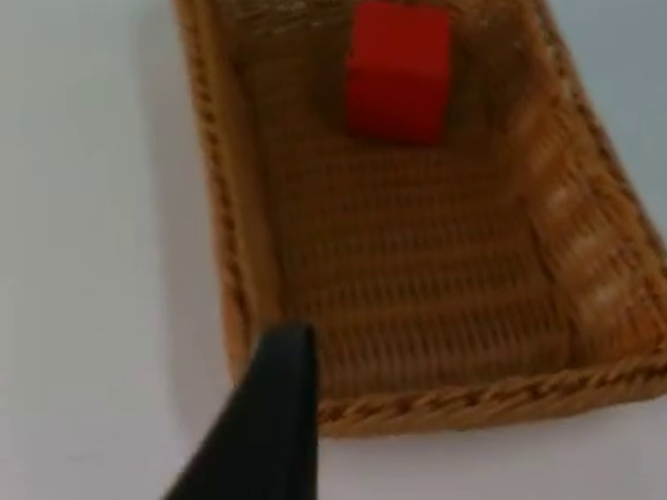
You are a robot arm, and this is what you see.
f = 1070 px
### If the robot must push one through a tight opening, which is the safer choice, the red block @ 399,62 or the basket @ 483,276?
the red block

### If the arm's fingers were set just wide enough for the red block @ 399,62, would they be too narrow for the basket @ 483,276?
yes

